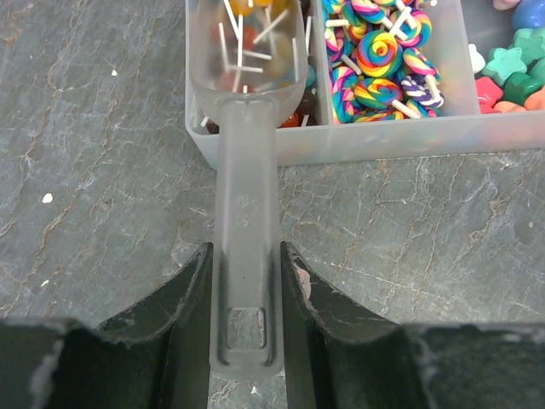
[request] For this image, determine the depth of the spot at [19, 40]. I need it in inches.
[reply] Approximately 10.3 in.
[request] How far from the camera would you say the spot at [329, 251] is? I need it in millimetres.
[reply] Approximately 224 mm.
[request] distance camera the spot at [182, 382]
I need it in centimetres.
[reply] Approximately 6.7 cm.
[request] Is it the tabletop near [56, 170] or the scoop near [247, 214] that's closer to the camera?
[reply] The scoop.
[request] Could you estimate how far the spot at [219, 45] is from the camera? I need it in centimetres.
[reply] Approximately 17.4 cm.
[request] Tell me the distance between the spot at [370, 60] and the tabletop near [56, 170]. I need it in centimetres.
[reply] Approximately 21.1 cm.
